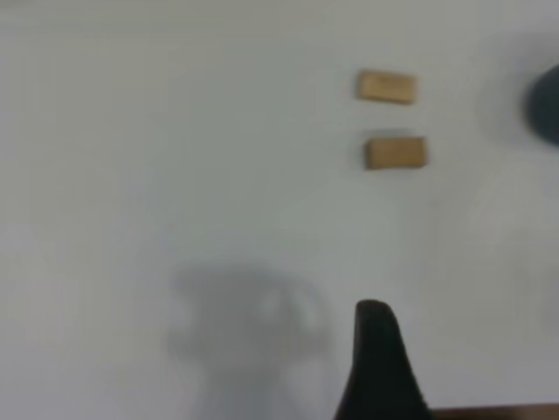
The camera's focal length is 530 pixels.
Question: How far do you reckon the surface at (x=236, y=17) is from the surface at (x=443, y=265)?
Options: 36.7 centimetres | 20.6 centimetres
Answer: 36.7 centimetres

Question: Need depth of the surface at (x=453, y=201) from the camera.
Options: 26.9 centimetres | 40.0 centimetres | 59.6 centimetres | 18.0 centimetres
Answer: 59.6 centimetres

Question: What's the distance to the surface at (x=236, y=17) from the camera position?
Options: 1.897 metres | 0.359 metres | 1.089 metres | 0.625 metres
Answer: 0.625 metres

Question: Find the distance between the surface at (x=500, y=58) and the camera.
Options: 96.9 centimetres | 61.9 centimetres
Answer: 61.9 centimetres

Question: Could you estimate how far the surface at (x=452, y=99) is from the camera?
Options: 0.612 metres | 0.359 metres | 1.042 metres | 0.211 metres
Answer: 0.612 metres

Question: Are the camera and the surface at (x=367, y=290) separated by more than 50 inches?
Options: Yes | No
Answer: No

